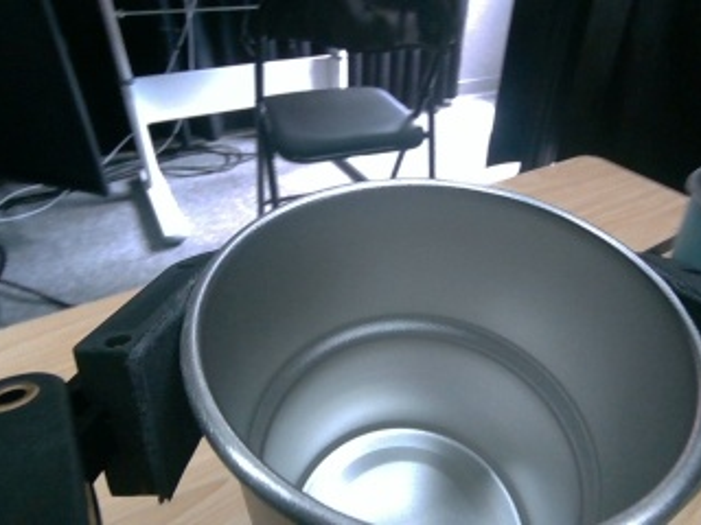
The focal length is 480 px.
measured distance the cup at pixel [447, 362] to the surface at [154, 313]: 6.9 centimeters
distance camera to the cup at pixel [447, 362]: 11.6 centimeters
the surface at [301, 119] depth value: 116.1 centimeters
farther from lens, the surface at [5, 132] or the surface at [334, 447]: the surface at [5, 132]
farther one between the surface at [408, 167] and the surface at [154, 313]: the surface at [408, 167]
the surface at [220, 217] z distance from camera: 164.1 centimeters
